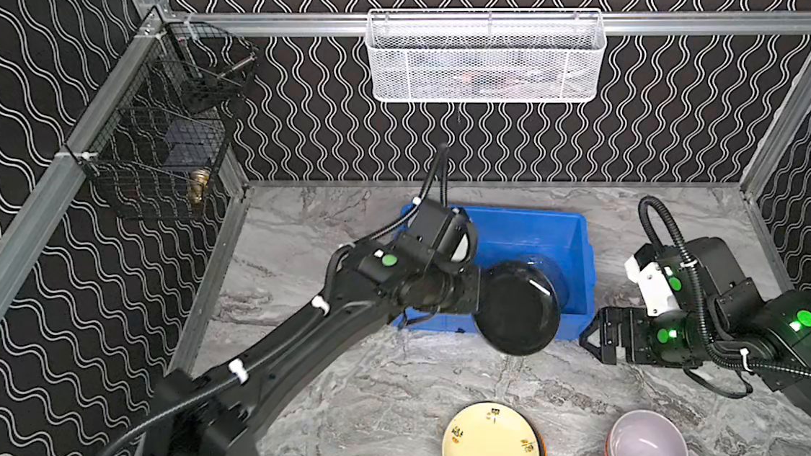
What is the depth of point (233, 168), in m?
1.207
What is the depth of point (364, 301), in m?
0.532
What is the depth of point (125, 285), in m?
0.859
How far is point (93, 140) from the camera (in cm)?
73.6
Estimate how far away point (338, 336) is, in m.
0.517
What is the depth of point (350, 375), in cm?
93.6
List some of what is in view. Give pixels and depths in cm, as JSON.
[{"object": "black wire basket", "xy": [159, 150], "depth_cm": 95.2}, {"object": "white wire mesh basket", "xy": [481, 56], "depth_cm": 61.6}, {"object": "lavender bowl", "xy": [646, 452], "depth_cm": 83.1}]
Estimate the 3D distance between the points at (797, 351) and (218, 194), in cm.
114.0
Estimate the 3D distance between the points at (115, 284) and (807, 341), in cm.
92.2
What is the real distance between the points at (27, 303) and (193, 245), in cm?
42.4
